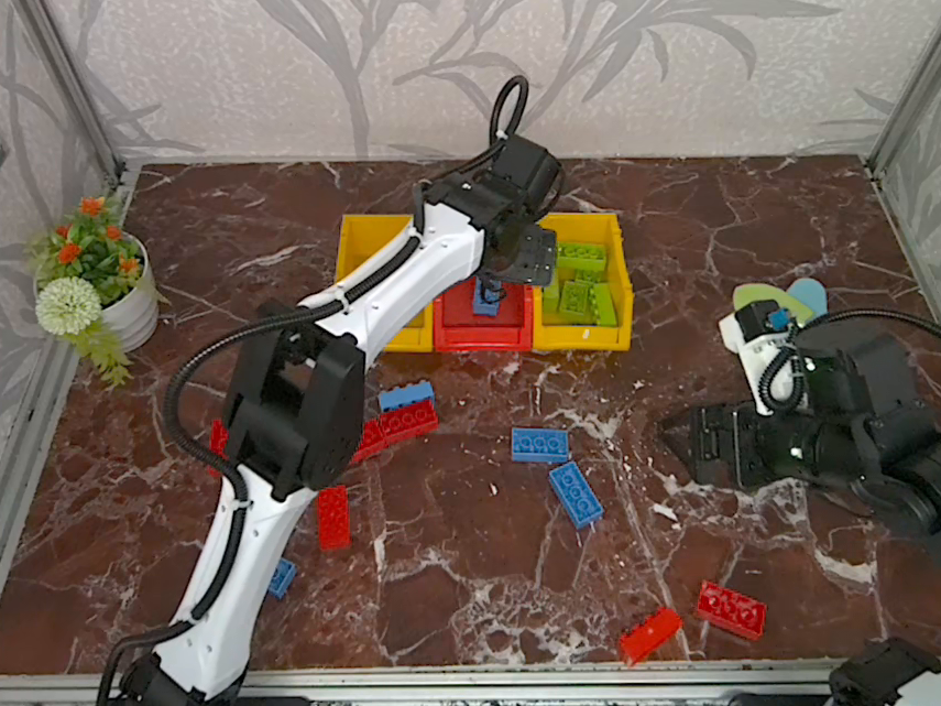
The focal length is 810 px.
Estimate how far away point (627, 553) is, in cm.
86.4
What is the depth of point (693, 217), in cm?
116.9
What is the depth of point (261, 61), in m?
1.135
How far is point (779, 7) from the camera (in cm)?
107.3
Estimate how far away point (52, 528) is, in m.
0.883
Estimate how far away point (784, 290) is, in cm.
107.1
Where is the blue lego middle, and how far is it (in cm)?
(544, 445), 92.5 cm
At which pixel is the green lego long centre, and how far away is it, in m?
(584, 302), 1.033 m
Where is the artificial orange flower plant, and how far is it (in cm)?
(86, 269), 92.4 cm
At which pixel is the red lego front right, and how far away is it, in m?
(744, 616), 0.810 m
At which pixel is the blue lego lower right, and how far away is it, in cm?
(580, 499), 87.8 cm
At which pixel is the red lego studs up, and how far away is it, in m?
(335, 535), 0.856 m
